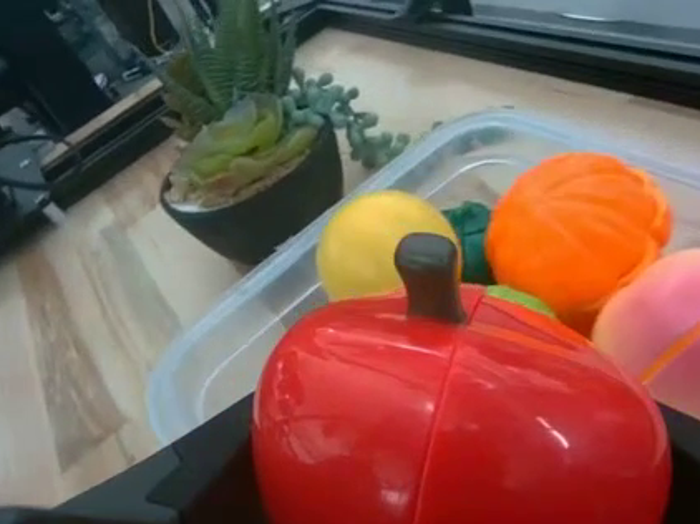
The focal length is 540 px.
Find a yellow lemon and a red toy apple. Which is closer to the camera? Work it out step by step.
Yellow lemon: at (379, 241), depth: about 15.7 cm
Red toy apple: at (456, 438), depth: about 5.8 cm
Compare the depths: 5.8 < 15.7
Closer: red toy apple
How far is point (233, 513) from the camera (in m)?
0.072
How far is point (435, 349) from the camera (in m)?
0.065
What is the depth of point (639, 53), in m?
0.292
